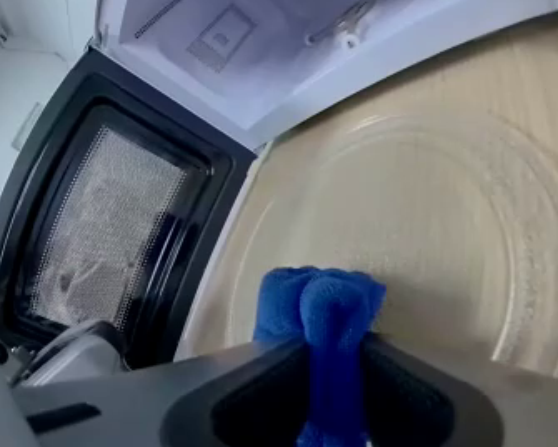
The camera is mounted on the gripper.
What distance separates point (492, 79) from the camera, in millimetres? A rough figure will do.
About 108 millimeters from the camera.
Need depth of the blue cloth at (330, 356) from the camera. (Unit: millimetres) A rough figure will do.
The camera is 95 millimeters from the blue cloth at (330, 356).
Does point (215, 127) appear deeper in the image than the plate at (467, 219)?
Yes
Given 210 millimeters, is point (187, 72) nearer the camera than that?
No
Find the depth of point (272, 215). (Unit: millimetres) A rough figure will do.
It's about 253 millimeters away.
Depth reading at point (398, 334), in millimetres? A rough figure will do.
Around 106 millimeters.
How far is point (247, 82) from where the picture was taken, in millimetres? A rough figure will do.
Around 328 millimeters.
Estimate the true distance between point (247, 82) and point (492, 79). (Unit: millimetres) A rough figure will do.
It's about 301 millimeters.
